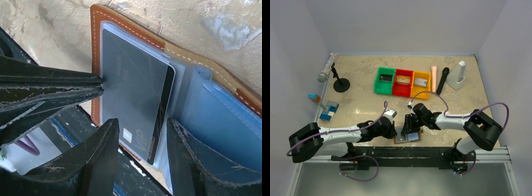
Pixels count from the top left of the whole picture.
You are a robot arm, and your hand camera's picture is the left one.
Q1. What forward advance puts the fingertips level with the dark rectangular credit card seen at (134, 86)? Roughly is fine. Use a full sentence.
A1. The approach depth from the fingertips to the dark rectangular credit card seen at (134, 86) is about 2 cm.

